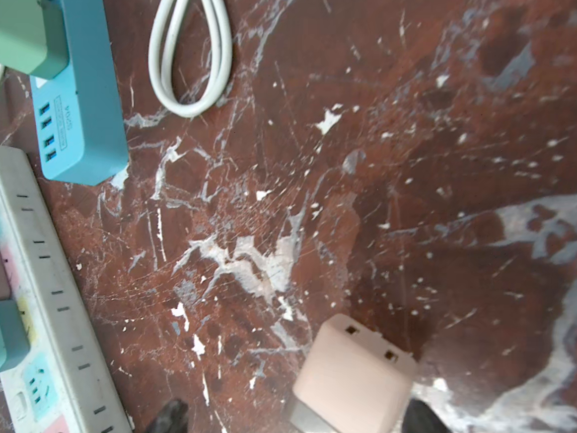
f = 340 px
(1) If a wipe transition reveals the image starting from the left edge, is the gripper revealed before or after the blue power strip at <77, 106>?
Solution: after
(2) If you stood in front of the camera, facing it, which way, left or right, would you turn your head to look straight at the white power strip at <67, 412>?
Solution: right
